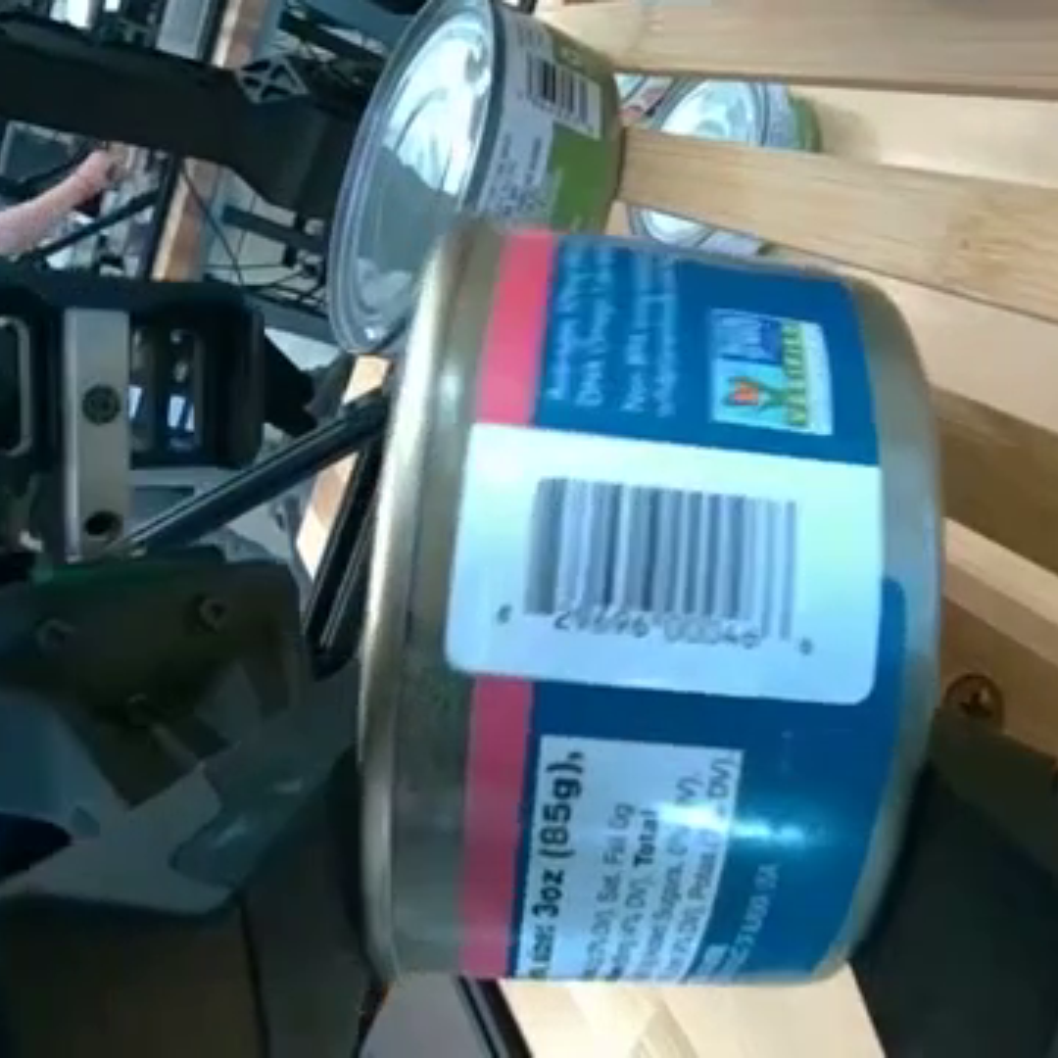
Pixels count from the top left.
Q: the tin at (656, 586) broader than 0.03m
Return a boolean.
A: True
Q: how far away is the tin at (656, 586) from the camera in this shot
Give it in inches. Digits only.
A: 2.9
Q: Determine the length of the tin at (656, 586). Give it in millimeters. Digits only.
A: 67
